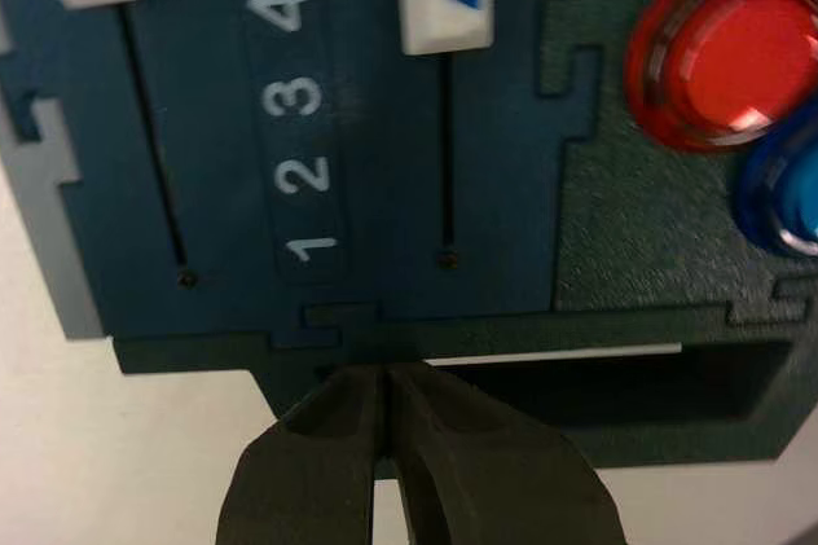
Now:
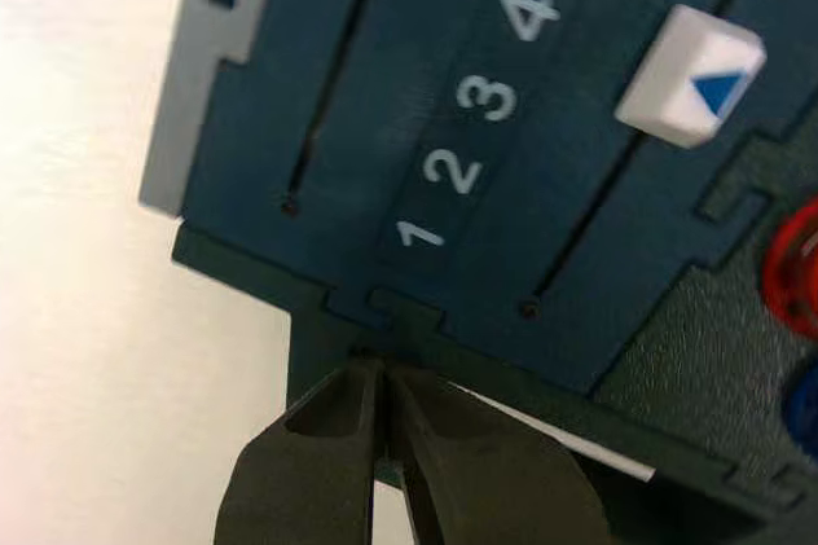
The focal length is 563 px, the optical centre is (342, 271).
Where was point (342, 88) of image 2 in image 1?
moved
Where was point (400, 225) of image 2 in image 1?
moved
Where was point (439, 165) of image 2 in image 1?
moved
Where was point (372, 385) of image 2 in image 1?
on the gripper
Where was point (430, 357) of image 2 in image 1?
moved
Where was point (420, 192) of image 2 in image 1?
moved
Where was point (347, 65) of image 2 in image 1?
moved
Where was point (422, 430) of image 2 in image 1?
on the gripper
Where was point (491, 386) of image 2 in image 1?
moved
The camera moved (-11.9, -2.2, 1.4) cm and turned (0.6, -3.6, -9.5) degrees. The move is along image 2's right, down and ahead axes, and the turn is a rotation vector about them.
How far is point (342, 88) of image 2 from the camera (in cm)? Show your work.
Match in image 1: it moved, so can't triangulate
Depth by eye ~ 10.5 cm
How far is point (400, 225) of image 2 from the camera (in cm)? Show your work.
Match in image 1: it moved, so can't triangulate
Depth by eye ~ 11.3 cm
